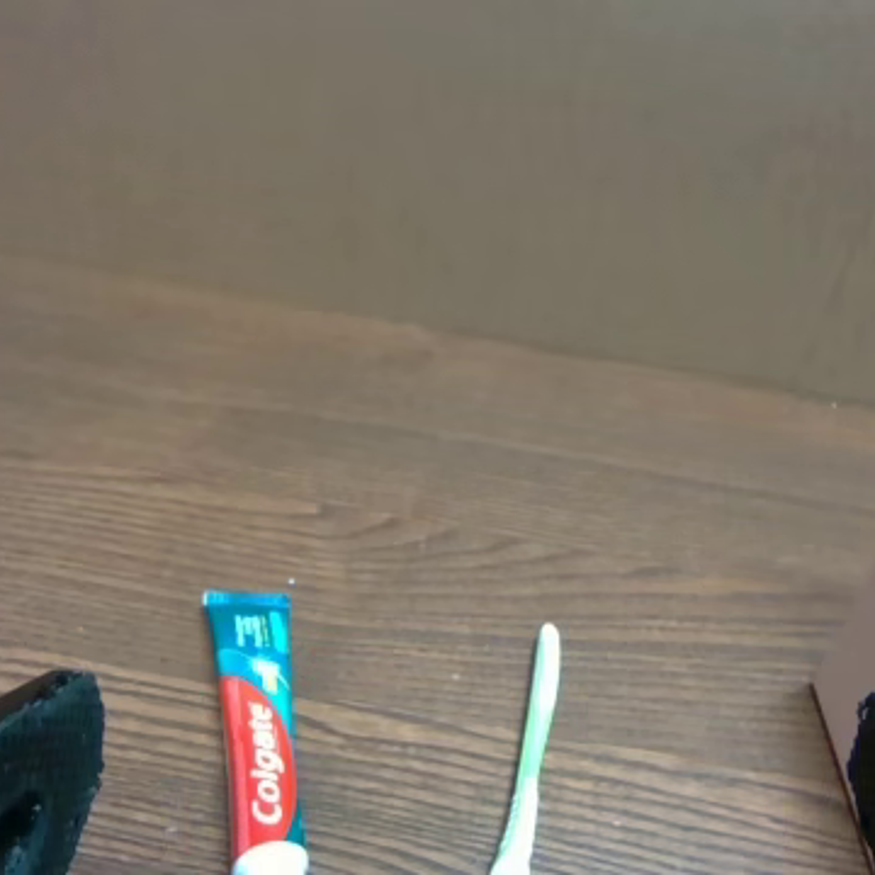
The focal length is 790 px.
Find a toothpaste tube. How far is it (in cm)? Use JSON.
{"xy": [246, 616], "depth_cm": 31.6}
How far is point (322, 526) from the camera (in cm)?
38.7
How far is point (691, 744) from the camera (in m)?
0.308
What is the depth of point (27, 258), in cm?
60.7
